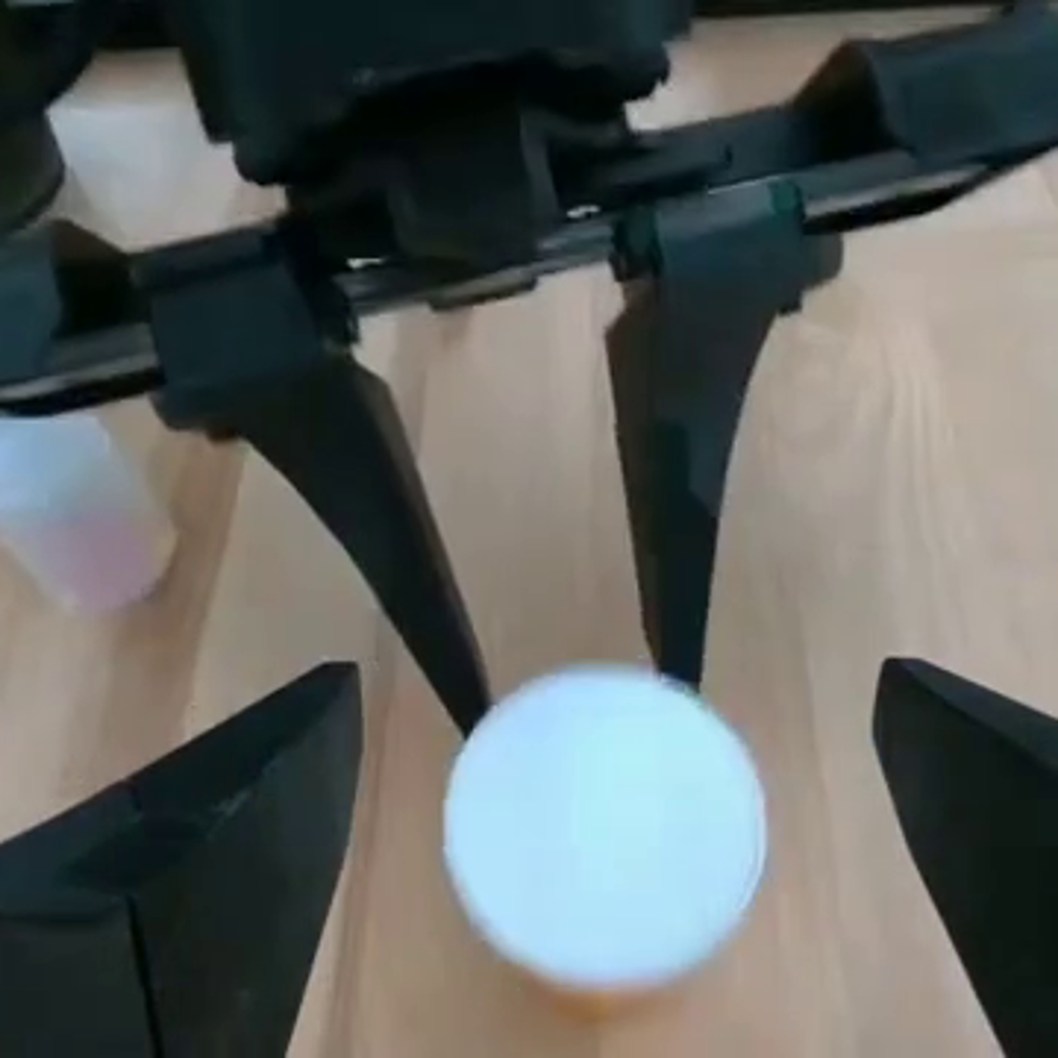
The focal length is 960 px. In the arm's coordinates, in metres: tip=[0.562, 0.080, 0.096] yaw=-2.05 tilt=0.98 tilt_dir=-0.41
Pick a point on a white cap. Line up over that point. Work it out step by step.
White cap: at (601, 812)
Spot straight below the gripper: (620, 792)
Offset right in the image ≈ -0.003 m
Offset up in the image ≈ -0.003 m
Image right, in the arm's axes = (cos(yaw), sin(yaw)) = (cos(-2.05), sin(-2.05)) = (-0.461, -0.887)
Image up, in the arm's axes = (-sin(yaw), cos(yaw)) = (0.887, -0.461)
Move = offset right × image right + offset up × image up = -0.003 × (-0.461, -0.887) + (-0.003) × (0.887, -0.461) = (-0.001, 0.004) m
Target = tip + move = (0.562, 0.080) + (-0.001, 0.004) = (0.561, 0.084) m
Length of the move = √((-0.001)² + 0.004²) = 0.004 m
Already lined up (within 0.02 m)? 0.004 < 0.02, so yes
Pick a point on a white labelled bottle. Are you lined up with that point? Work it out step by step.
White labelled bottle: at (39, 471)
Spot straight below the gripper: (620, 792)
Offset right in the image ≈ -0.114 m
Offset up in the image ≈ 0.074 m
Image right, in the arm's axes = (cos(yaw), sin(yaw)) = (cos(-2.05), sin(-2.05)) = (-0.461, -0.887)
Image up, in the arm's axes = (-sin(yaw), cos(yaw)) = (0.887, -0.461)
Move = offset right × image right + offset up × image up = -0.114 × (-0.461, -0.887) + 0.074 × (0.887, -0.461) = (0.118, 0.067) m
Target = tip + move = (0.562, 0.080) + (0.118, 0.067) = (0.680, 0.147) m
Length of the move = √(0.118² + 0.067²) = 0.136 m
Lined up (within 0.02 m)? 0.136 ≥ 0.02, so no
